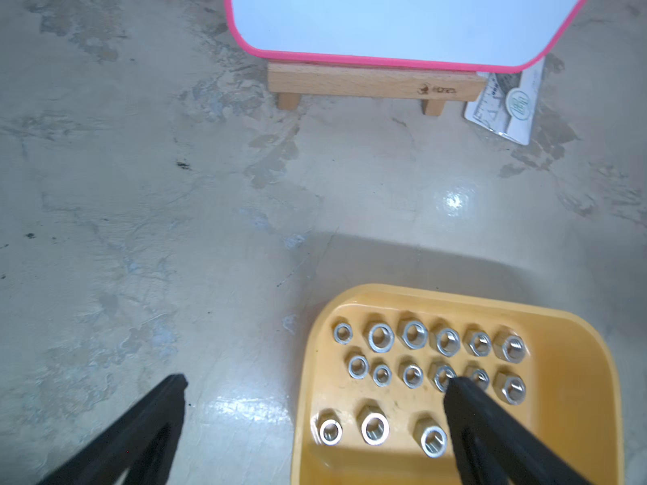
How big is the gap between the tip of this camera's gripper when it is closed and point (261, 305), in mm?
157

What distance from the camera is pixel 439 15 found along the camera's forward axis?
19.4 cm

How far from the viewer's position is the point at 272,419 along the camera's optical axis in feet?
0.764

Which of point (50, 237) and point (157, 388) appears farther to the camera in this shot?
point (50, 237)

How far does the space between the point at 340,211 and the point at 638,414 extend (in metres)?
0.363

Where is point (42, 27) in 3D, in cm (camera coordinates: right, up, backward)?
(-26.0, 18.7, -24.3)

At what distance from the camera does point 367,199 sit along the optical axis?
26.9cm

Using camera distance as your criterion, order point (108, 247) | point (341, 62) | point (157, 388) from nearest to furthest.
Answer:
1. point (157, 388)
2. point (341, 62)
3. point (108, 247)

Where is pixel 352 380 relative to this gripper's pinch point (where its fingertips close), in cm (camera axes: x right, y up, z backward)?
(2.6, -6.7, -15.1)

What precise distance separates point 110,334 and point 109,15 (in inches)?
11.05

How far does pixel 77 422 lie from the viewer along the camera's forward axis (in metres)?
0.211

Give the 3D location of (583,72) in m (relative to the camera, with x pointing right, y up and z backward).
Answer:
(0.316, 0.193, -0.327)

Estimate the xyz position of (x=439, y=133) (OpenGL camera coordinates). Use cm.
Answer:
(12.3, 10.9, -28.8)

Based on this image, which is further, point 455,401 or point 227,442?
point 227,442

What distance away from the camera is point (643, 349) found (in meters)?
0.295

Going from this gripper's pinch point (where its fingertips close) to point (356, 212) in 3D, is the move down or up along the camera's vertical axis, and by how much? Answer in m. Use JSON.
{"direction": "up", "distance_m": 0.076}

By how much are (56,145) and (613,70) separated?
0.614 metres

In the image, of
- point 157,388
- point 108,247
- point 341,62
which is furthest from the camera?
point 108,247

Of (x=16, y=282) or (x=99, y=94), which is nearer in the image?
(x=16, y=282)

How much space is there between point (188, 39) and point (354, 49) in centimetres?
17.7

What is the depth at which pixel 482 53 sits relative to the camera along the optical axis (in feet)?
0.725

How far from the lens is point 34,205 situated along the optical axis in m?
0.225

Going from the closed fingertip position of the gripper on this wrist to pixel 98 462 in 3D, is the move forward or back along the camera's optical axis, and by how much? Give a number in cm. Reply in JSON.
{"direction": "back", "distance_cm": 3.5}

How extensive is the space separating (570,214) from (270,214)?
32.6 cm

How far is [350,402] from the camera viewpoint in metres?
0.244

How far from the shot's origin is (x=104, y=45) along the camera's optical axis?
0.251m

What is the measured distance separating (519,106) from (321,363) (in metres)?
0.327
